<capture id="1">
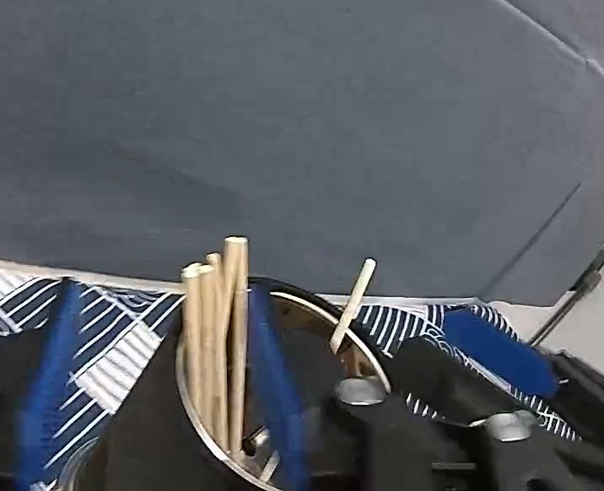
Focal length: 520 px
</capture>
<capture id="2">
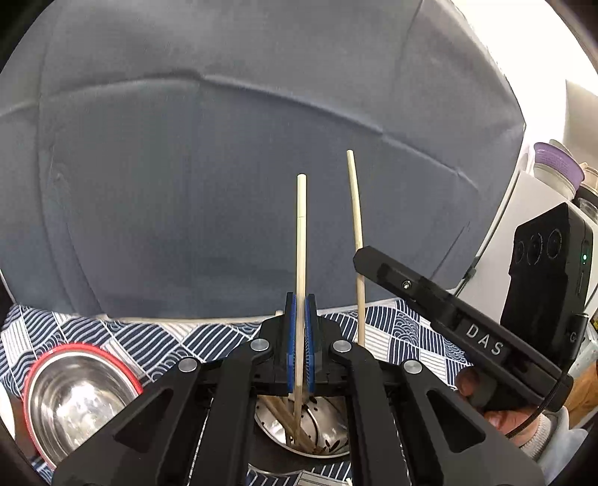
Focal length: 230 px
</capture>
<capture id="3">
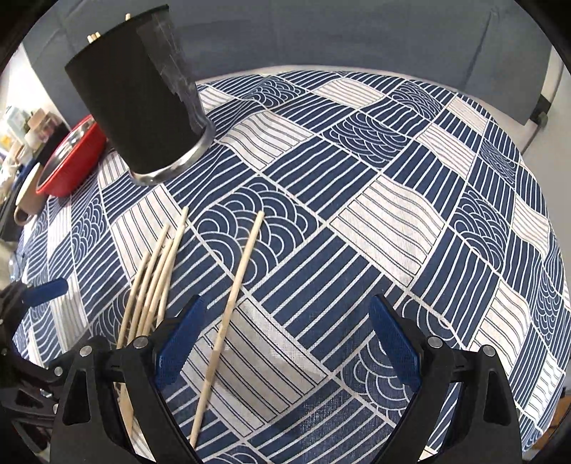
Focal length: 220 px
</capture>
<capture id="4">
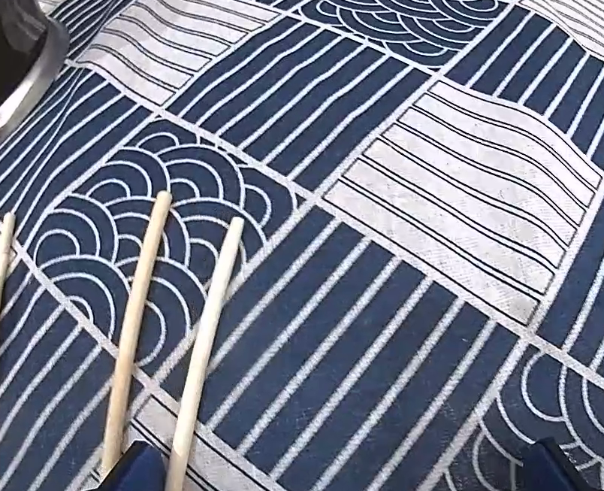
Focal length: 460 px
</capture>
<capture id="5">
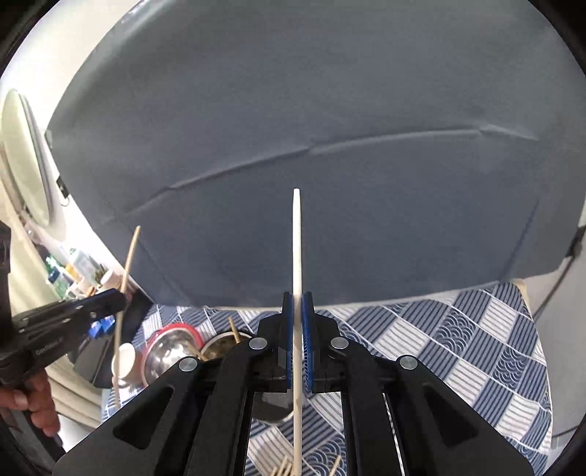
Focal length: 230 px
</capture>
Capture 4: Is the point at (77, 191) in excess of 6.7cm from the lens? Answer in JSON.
{"result": true}
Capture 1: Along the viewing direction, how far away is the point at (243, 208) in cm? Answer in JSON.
{"result_cm": 38.4}
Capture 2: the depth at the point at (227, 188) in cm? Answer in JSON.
{"result_cm": 22.2}
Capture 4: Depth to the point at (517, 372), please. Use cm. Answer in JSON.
{"result_cm": 11.4}
